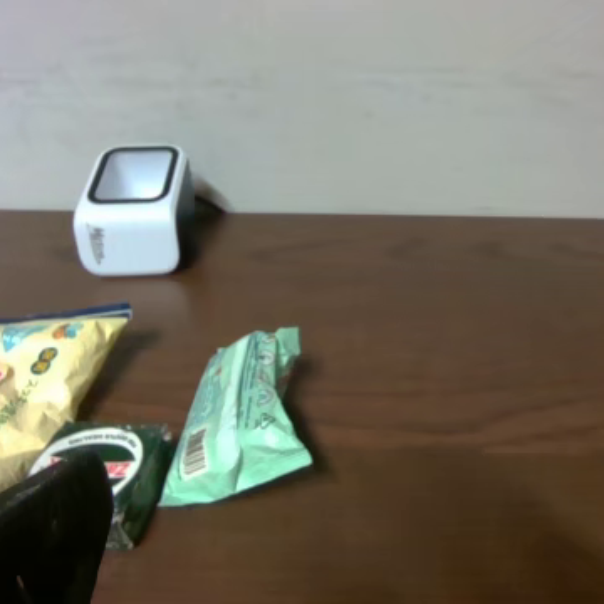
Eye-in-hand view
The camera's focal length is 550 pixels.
[INFO] the green packet located at <242, 450> offset left or right: 70 millimetres to the left
